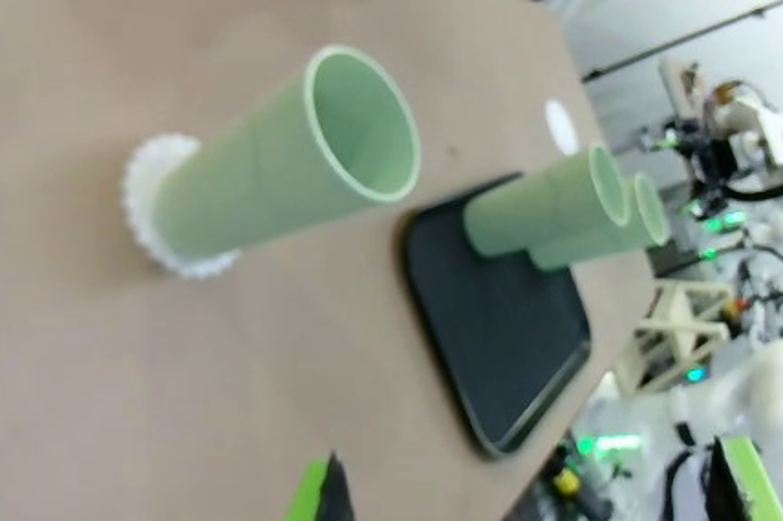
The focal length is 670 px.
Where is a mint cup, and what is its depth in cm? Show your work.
Pixel: (268, 181)
Opposite edges: (243, 117), (327, 221)
Size in the image = √((327 − 243)² + (221 − 117)²) = 134 px
Real size ≈ 7.2 cm
Distance from the camera = focal length × real size ÷ size in the image = 670 × 7.2 ÷ 134 = 36.0 cm
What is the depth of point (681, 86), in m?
2.31
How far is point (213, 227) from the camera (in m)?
0.37
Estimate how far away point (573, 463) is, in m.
0.99
